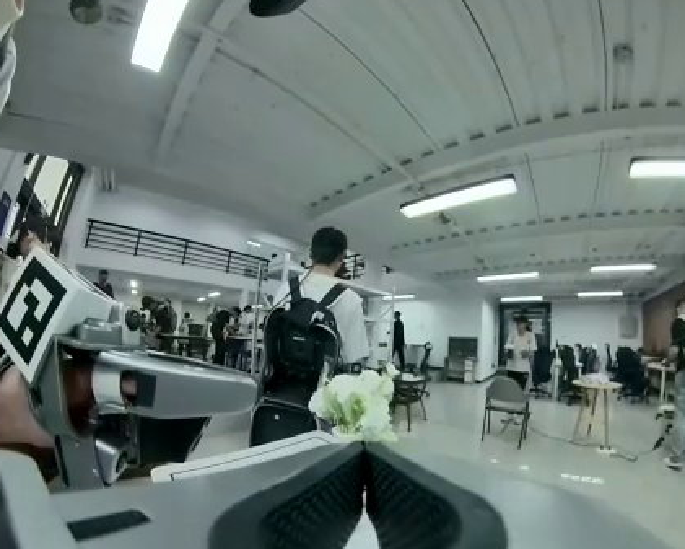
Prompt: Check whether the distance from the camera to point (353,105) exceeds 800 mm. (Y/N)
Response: Y.

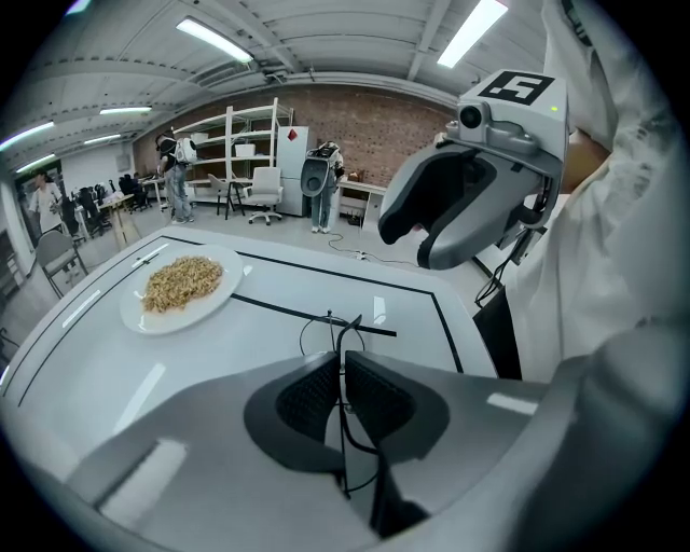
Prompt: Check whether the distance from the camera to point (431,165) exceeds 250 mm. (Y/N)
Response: N.

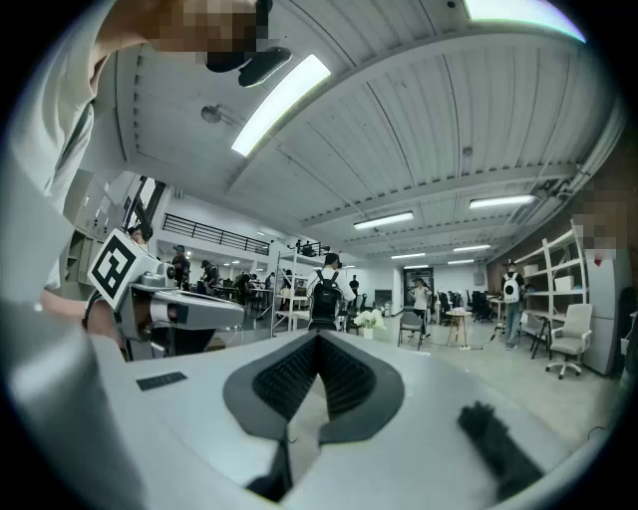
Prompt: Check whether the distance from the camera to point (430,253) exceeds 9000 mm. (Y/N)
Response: N.

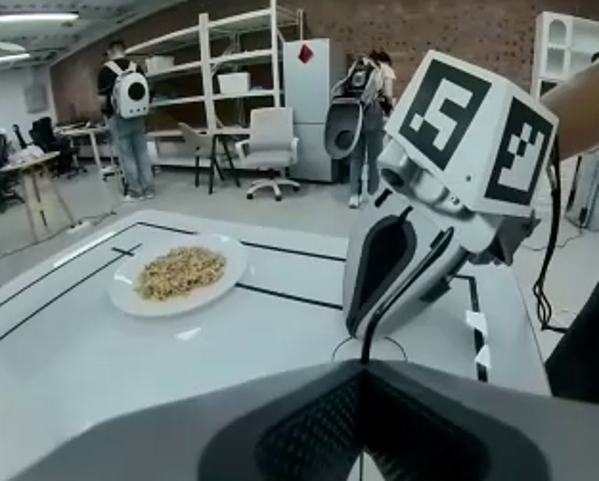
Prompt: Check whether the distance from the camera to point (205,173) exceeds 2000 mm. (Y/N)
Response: Y.

